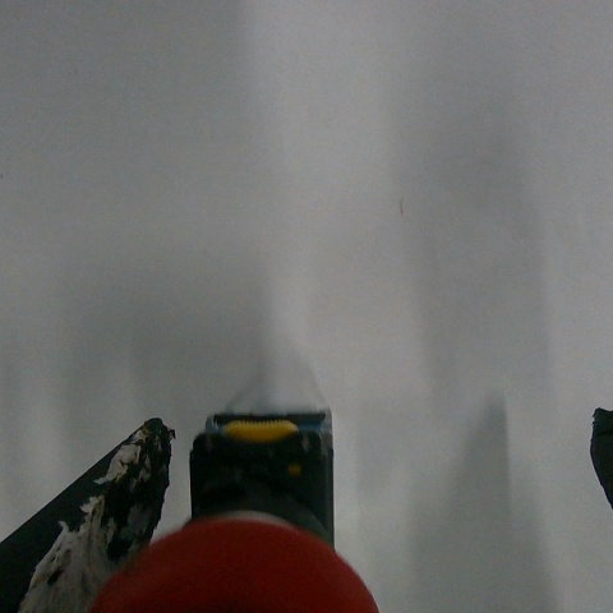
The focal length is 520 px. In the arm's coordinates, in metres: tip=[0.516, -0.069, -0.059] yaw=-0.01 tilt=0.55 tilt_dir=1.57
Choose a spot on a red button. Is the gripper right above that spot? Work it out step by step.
Red button: at (236, 567)
Where the gripper would land: (381, 416)
Gap right in the image ≈ -0.021 m
Gap up in the image ≈ -0.006 m
Image right, in the arm's axes = (cos(yaw), sin(yaw)) = (cos(-0.01), sin(-0.01)) = (1.000, -0.010)
Image up, in the arm's axes = (-sin(yaw), cos(yaw)) = (0.010, 1.000)
Move = gap right × image right + gap up × image up = -0.021 × (1.000, -0.010) + (-0.006) × (0.010, 1.000) = (-0.021, -0.006) m
Goal = tip + move = (0.516, -0.069) + (-0.021, -0.006) = (0.495, -0.075) m
Distance to move = √((-0.021)² + (-0.006)²) = 0.022 m
Lined up (within 0.02 m)? 0.022 ≥ 0.02, so no
